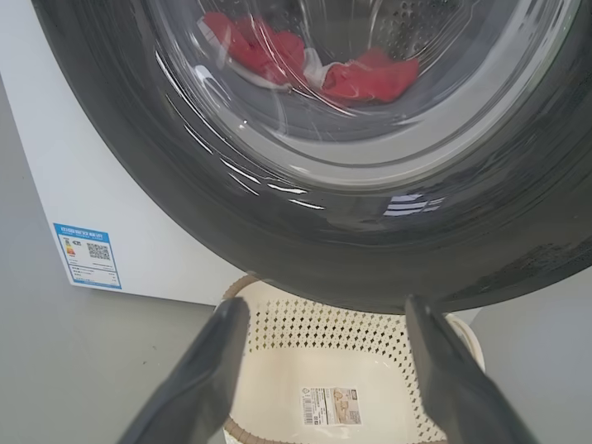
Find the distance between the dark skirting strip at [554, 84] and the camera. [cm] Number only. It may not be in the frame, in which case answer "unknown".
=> unknown
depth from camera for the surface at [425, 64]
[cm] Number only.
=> 39.6
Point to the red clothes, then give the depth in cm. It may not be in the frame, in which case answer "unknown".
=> [368, 78], 42.5 cm
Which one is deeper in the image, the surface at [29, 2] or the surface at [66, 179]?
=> surface at [66, 179]
